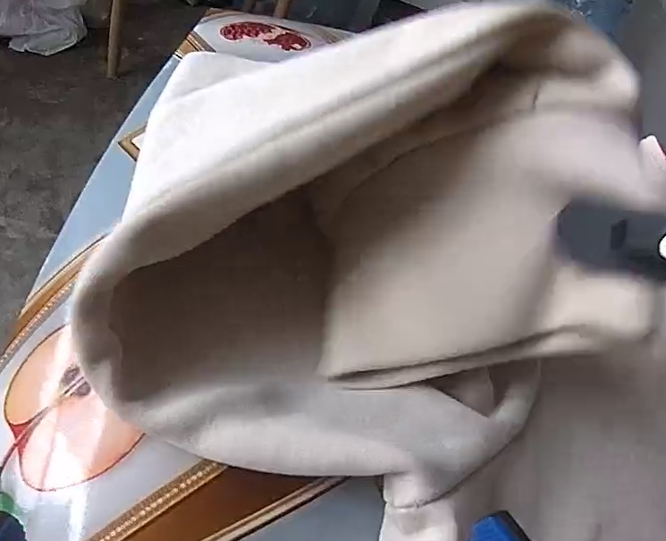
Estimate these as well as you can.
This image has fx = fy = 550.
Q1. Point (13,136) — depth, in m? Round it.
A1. 0.93 m

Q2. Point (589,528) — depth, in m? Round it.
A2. 0.17 m

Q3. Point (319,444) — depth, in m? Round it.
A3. 0.15 m

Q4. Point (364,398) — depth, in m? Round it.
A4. 0.16 m

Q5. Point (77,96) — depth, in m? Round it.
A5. 1.08 m

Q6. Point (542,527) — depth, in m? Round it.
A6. 0.16 m

